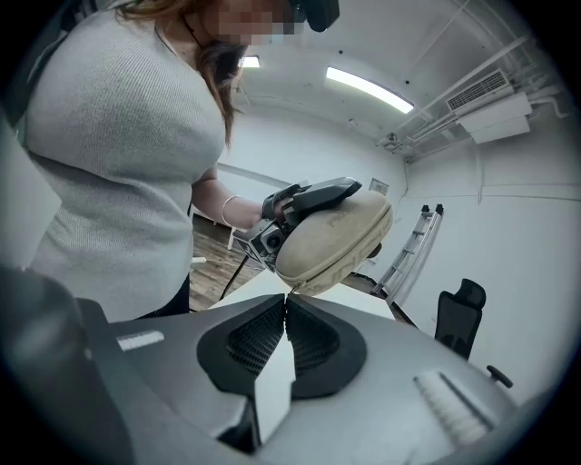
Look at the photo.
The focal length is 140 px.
Given the spot at pixel (396, 300) and the spot at pixel (350, 277), the farther one from the lens is the spot at pixel (350, 277).
The range from the camera to the spot at pixel (396, 239) is 2.33 m.
Between the spot at pixel (228, 276) and the spot at pixel (408, 247), the one closer to the camera is the spot at pixel (228, 276).
In camera coordinates, the spot at pixel (288, 152) has a depth of 2.58 m.
